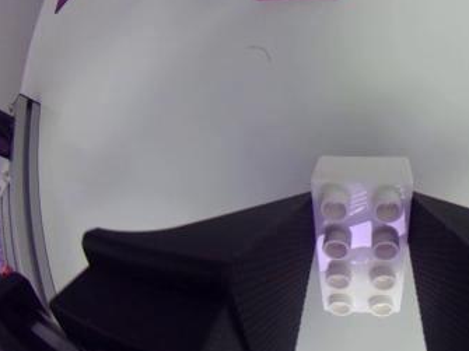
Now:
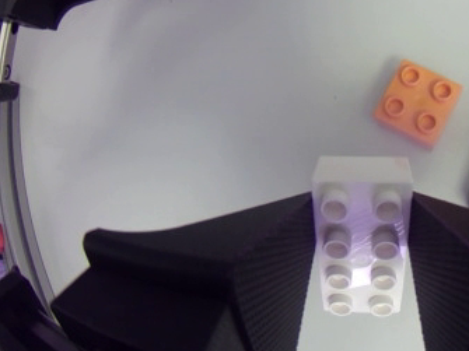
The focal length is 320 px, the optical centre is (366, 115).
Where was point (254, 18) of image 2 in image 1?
[405, 109]
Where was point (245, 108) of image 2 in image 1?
hidden
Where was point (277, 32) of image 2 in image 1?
[441, 135]
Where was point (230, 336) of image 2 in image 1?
on the gripper
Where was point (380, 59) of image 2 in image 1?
out of view
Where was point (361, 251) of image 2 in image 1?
moved
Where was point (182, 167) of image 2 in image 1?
hidden
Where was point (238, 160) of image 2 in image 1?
hidden
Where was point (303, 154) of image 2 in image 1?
out of view
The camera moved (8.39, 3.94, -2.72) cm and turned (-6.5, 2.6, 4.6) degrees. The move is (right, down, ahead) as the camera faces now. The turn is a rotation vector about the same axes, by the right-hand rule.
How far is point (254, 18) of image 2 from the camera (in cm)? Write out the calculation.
Same point in image 1: (405, 109)
Lens distortion: too large to triangulate
Depth by eye ≈ 19.0 cm
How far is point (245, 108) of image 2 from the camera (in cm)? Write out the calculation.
Same point in image 1: hidden, so can't triangulate
Depth by eye ≈ 17.6 cm
